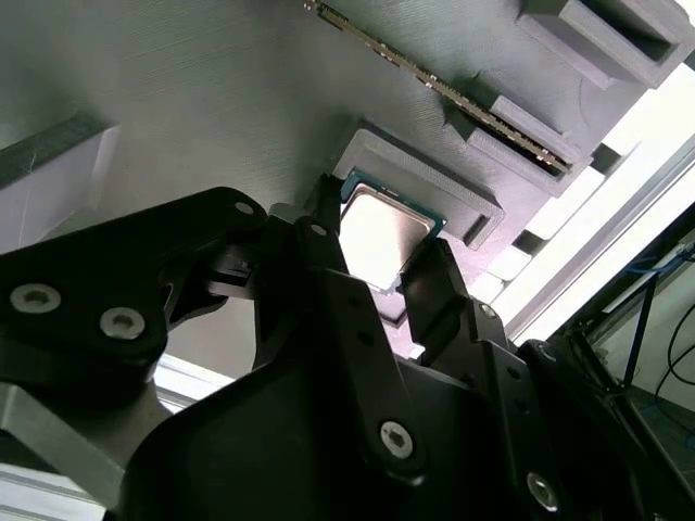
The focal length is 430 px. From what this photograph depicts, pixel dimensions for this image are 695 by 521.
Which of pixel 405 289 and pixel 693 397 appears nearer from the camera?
pixel 405 289

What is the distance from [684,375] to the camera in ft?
4.041

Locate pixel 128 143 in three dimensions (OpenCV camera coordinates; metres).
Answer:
(-0.073, -0.038, 0.143)

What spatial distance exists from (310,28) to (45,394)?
0.368 feet

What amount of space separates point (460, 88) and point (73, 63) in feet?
0.392

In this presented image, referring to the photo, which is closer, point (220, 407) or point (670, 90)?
point (220, 407)

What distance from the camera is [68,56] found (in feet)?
0.422

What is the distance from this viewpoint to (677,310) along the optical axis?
1099 millimetres

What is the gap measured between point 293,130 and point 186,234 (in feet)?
0.209

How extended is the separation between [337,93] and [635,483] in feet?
0.405

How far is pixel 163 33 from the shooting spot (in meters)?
0.125

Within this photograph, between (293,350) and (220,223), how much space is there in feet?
0.120

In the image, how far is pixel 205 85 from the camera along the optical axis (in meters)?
0.133

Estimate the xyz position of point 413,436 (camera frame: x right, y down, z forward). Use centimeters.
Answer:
(1.0, 2.8, 6.6)

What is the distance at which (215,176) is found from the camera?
0.488 feet

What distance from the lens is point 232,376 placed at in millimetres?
203

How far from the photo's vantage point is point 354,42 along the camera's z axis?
0.414 feet

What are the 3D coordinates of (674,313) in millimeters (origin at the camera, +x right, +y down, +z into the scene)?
(853, 143, 1103)

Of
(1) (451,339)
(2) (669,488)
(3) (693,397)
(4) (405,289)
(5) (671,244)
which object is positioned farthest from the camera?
(3) (693,397)

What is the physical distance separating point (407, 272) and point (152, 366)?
10.5cm

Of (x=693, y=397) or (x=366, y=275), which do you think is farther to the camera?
(x=693, y=397)

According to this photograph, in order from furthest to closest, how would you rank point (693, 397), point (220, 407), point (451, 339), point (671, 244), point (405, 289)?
point (693, 397) → point (671, 244) → point (405, 289) → point (451, 339) → point (220, 407)

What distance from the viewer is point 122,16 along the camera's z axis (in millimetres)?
123
